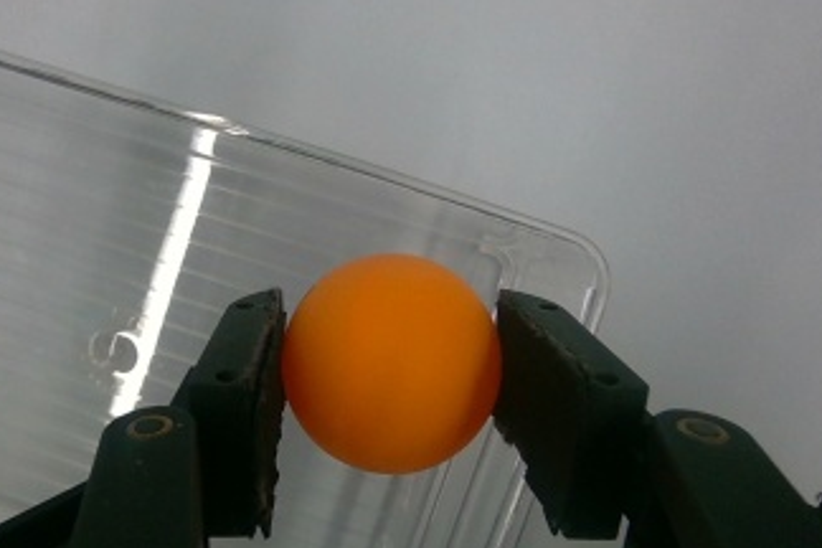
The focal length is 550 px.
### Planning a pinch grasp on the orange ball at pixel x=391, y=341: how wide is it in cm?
About 3.3 cm.

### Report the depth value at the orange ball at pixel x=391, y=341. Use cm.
About 7.7 cm.

